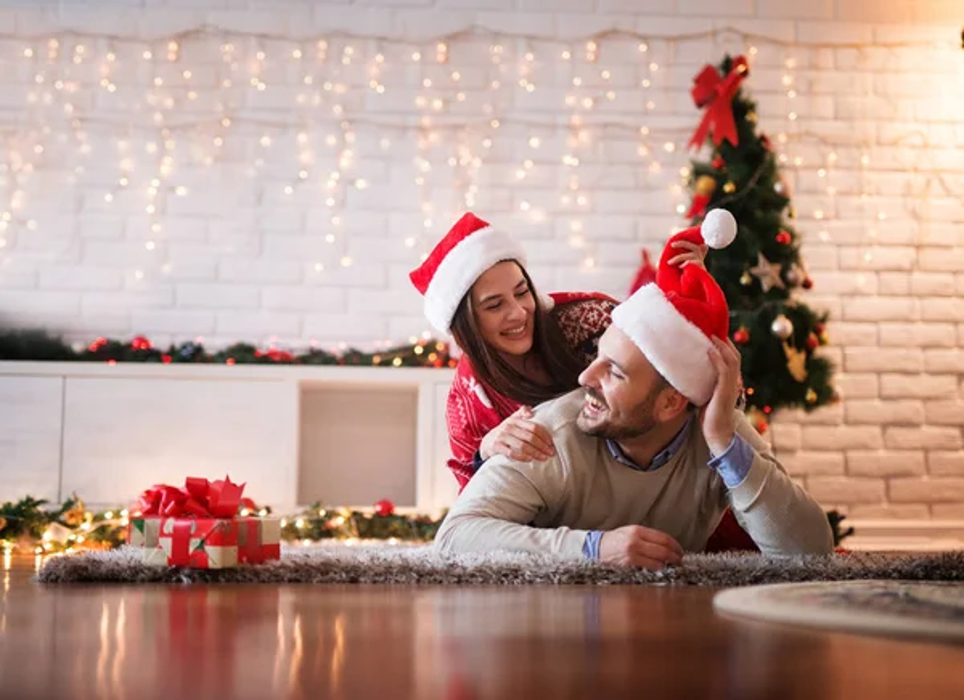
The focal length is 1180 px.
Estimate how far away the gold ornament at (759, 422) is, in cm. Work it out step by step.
Edges: (749, 408), (768, 429)
Actual size ≈ 10.2 cm
Size in the image = √((768 − 749)² + (429 − 408)²) = 28 px
Distance from the camera = focal length × actual size ÷ size in the image = 1180 × 10.2 ÷ 28 = 429.9 cm
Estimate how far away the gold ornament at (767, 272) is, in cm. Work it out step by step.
Edges: (763, 253), (763, 291)
Actual size ≈ 13.4 cm
Size in the image = 291 − 253 = 38 px
Distance from the camera = focal length × actual size ÷ size in the image = 1180 × 13.4 ÷ 38 = 416.1 cm
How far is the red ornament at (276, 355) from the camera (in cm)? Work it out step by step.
Edges: (257, 355), (294, 356)
Actual size ≈ 13.7 cm
Size in the image = √((294 − 257)² + (356 − 355)²) = 37 px
Distance from the camera = focal length × actual size ÷ size in the image = 1180 × 13.7 ÷ 37 = 436.9 cm
